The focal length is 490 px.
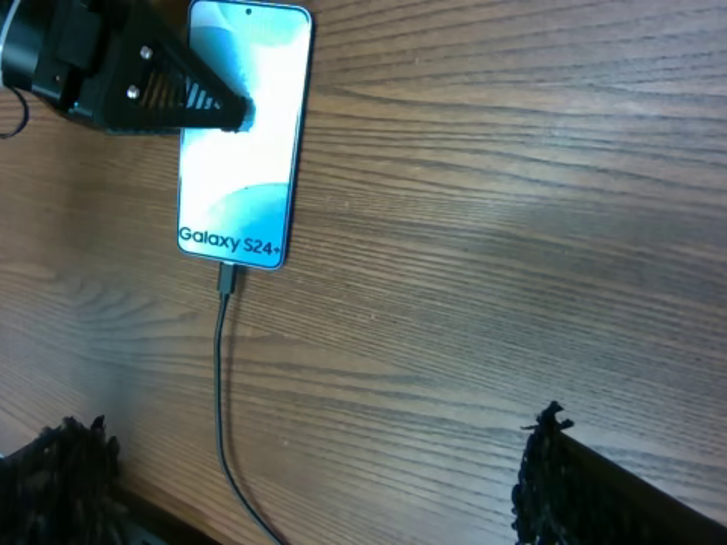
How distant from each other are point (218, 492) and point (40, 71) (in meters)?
0.33

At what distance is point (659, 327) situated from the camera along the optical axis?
240 millimetres

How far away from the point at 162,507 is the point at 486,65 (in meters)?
0.45

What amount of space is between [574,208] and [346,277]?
0.435 ft

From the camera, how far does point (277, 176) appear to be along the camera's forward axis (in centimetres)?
30.3

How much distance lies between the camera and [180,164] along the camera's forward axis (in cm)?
33.2

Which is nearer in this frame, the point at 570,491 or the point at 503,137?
the point at 570,491

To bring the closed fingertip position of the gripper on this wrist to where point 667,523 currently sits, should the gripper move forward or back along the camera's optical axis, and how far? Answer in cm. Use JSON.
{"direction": "back", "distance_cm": 3.1}

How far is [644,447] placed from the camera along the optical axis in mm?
252

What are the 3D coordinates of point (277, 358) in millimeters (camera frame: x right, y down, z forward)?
(-61, 60, 343)

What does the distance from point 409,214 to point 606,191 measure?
9.7cm

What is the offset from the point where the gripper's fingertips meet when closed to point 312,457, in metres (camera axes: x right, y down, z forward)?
(-0.028, 0.097, 0.253)

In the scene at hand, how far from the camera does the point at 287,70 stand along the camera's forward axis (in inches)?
11.24

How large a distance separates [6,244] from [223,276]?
310mm

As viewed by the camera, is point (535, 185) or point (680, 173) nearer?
point (680, 173)

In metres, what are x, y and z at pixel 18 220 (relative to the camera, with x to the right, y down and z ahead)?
(-0.344, -0.052, 0.458)

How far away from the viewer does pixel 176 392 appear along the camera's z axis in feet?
1.31

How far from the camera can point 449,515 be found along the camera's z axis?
1.009ft

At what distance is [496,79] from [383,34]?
0.219 ft

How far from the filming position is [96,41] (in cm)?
22.7

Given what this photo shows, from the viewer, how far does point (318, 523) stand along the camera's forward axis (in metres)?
0.36

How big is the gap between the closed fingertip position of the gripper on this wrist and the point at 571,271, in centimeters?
19.4

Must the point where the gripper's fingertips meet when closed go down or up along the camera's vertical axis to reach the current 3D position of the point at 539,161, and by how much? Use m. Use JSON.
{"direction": "up", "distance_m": 0.088}

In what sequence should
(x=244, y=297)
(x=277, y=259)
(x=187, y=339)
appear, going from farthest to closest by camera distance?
(x=187, y=339) → (x=244, y=297) → (x=277, y=259)

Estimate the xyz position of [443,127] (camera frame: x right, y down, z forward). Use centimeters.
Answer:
(4.1, -7.6, 26.3)

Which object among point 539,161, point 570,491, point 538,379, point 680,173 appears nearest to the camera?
point 570,491

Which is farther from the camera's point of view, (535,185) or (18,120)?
(18,120)
